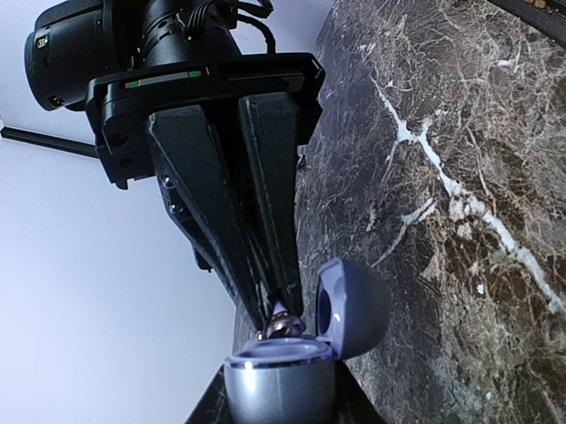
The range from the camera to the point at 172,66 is 0.10 meters.
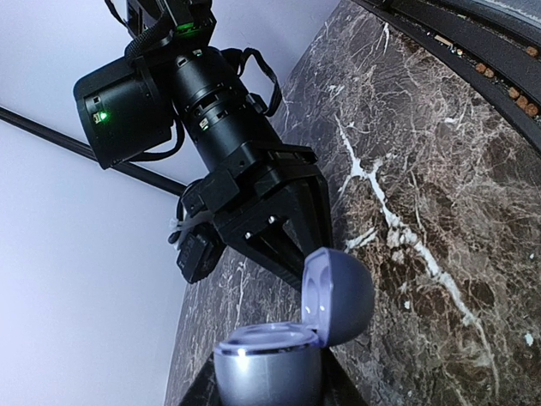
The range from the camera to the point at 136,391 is 0.51 meters.
